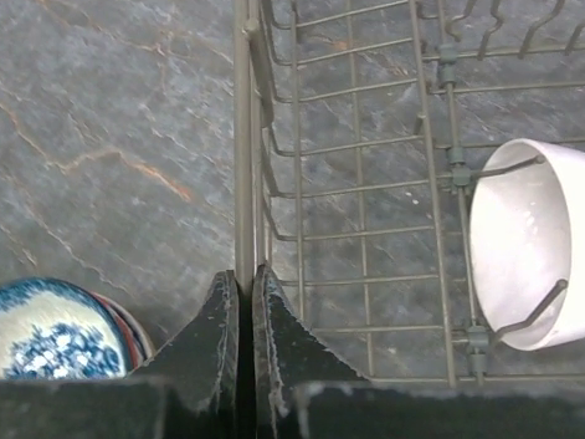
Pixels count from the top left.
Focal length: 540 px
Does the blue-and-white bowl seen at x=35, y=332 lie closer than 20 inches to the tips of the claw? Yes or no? Yes.
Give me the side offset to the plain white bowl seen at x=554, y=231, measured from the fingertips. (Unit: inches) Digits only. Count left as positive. -6.8
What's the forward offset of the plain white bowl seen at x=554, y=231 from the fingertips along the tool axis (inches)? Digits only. 4.2
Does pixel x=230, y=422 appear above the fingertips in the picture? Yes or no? No.
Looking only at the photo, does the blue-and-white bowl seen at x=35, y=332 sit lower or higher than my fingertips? Lower.
